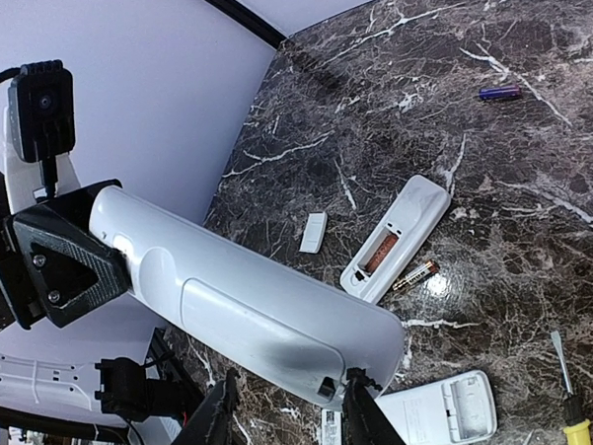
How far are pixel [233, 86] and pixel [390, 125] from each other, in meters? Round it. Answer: approx 0.46 m
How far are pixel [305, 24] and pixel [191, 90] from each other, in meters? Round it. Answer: approx 0.29 m
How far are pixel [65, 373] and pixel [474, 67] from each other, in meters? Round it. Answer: approx 0.64 m
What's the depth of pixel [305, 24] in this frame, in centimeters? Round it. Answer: It's roughly 66 cm from the lens.
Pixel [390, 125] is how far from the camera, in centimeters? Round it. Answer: Pixel [390, 125] sits about 37 cm away.
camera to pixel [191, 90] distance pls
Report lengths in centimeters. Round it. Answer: I'd say 65 cm.
